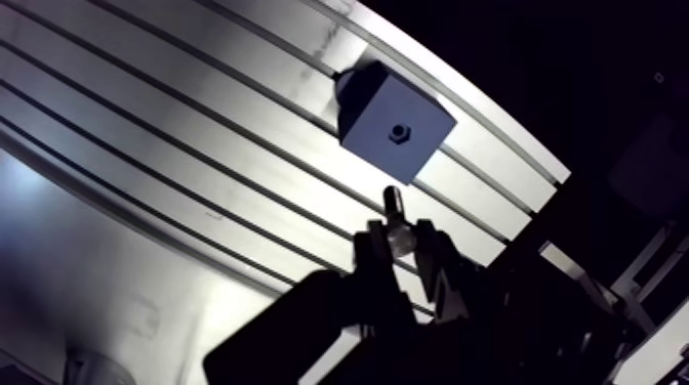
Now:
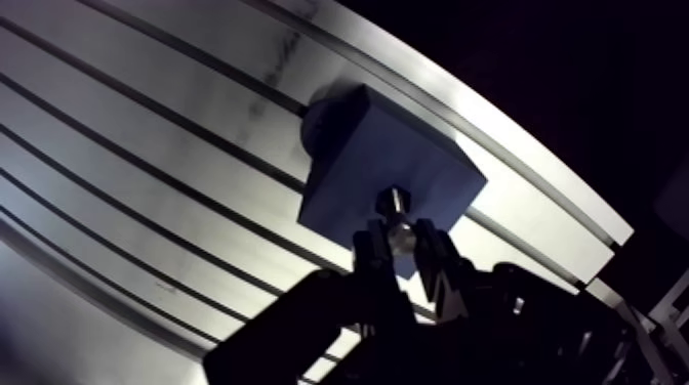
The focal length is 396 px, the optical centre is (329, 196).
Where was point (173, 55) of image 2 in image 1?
[246, 33]
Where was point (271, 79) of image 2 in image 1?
[318, 54]
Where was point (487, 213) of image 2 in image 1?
[456, 149]
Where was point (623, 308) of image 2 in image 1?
[587, 282]
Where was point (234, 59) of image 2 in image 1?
[292, 39]
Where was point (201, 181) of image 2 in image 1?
[257, 125]
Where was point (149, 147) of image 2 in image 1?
[218, 100]
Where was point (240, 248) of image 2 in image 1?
[281, 177]
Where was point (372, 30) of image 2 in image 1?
[387, 25]
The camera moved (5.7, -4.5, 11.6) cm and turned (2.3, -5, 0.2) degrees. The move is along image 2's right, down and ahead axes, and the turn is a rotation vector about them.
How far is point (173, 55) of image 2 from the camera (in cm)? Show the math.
In image 1: (246, 33)
Lens distortion: too large to triangulate
Depth ≈ 24.3 cm
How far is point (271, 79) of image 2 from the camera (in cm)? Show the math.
In image 1: (318, 54)
Lens distortion: too large to triangulate
Depth ≈ 24.8 cm
